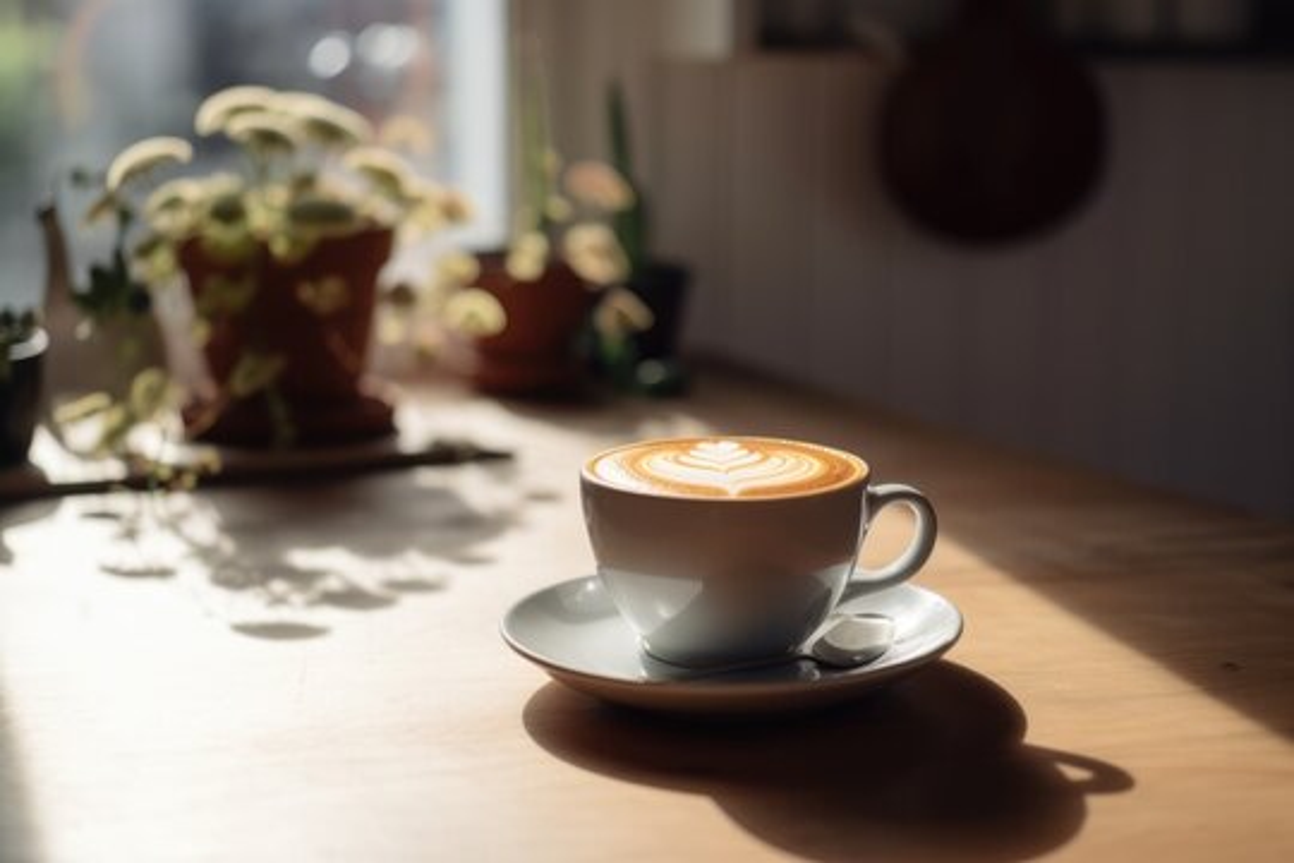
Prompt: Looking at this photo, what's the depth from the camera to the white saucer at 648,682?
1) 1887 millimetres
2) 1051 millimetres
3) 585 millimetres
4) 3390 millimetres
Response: 2

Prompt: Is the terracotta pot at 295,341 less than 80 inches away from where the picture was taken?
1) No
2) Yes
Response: 2

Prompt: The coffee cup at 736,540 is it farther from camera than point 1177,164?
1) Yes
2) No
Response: 2

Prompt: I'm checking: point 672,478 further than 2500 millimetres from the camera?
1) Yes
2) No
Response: 2

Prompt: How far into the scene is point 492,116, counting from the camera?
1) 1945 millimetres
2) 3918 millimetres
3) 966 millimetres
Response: 1

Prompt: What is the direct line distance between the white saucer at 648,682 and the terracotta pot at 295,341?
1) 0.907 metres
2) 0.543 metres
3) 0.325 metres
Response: 2

